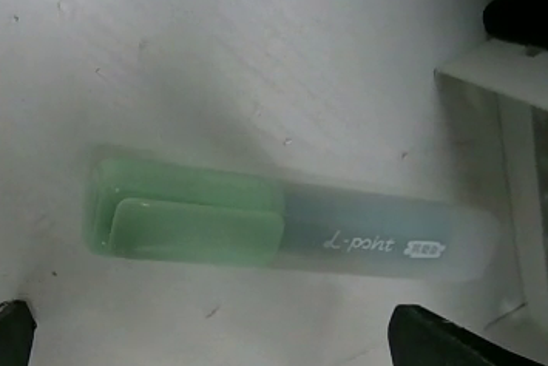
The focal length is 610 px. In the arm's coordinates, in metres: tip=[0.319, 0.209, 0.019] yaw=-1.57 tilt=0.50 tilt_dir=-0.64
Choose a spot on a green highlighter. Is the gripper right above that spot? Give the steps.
Green highlighter: pixel (281, 232)
Going straight down, the gripper lands at: (192, 291)
Error right in the image ≈ 0.019 m
Error up in the image ≈ 0.020 m
Image right, in the arm's axes = (cos(yaw), sin(yaw)) = (cos(-1.57), sin(-1.57)) = (0.001, -1.000)
Image up, in the arm's axes = (-sin(yaw), cos(yaw)) = (1.000, 0.001)
Move = error right * image right + error up * image up = 0.019 * (0.001, -1.000) + 0.020 * (1.000, 0.001) = (0.020, -0.019) m
Target = tip + move = (0.319, 0.209) + (0.020, -0.019) = (0.339, 0.190) m
Length of the move = sqrt(0.020^2 + (-0.019)^2) = 0.028 m
Lined up (within 0.02 m)? 0.028 >= 0.02, so no
